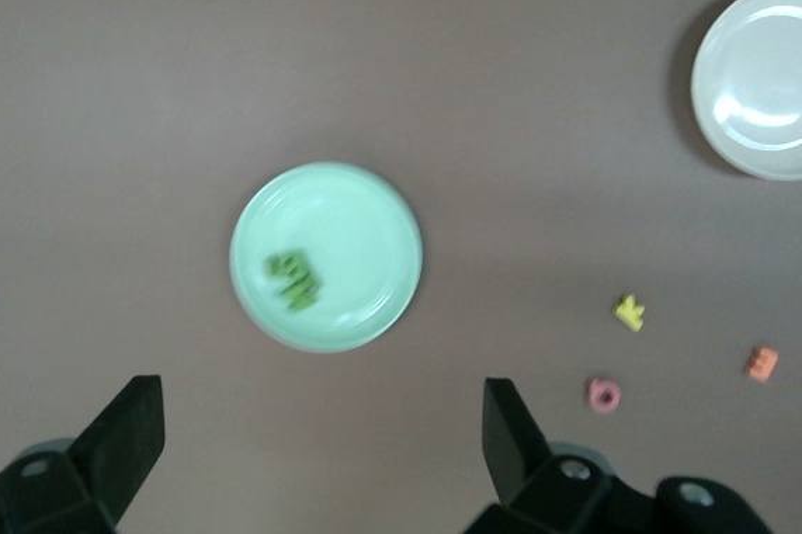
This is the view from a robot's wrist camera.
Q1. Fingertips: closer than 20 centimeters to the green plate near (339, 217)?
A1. No.

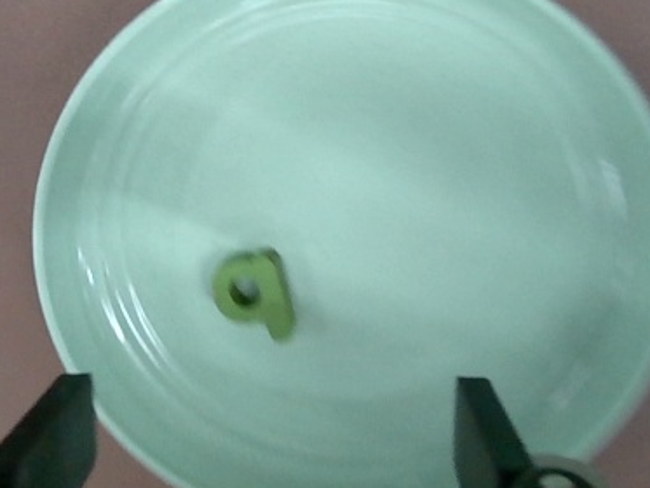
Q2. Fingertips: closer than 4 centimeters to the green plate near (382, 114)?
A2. No.

